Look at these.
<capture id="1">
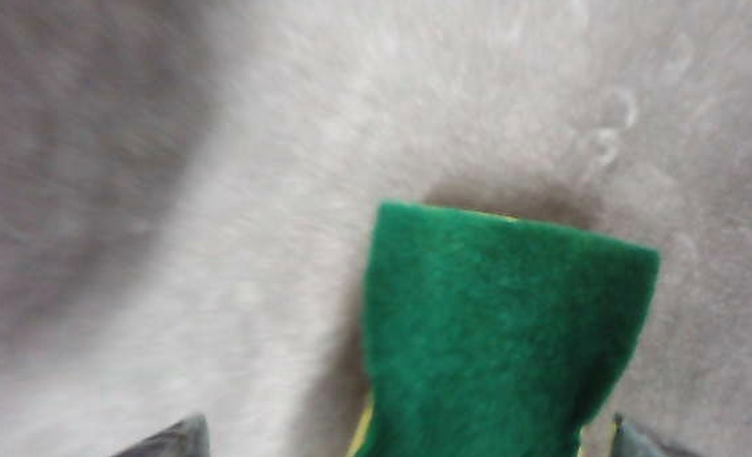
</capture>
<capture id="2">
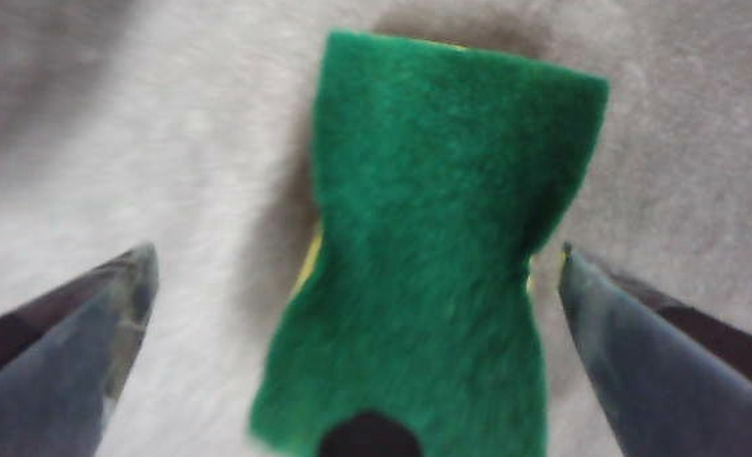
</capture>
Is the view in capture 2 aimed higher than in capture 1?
no
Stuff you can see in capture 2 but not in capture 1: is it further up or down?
down
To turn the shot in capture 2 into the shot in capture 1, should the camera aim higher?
yes
